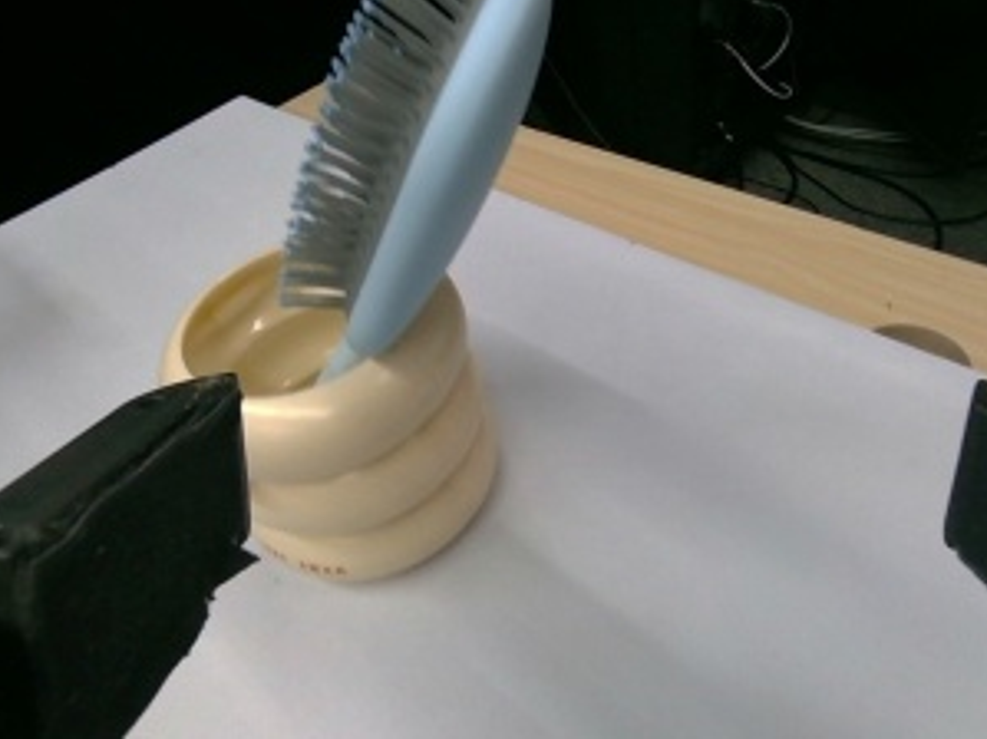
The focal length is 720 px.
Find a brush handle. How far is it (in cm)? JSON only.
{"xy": [480, 110], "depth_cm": 14.8}
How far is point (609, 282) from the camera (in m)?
0.374
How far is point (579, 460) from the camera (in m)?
0.298
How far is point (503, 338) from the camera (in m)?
0.356
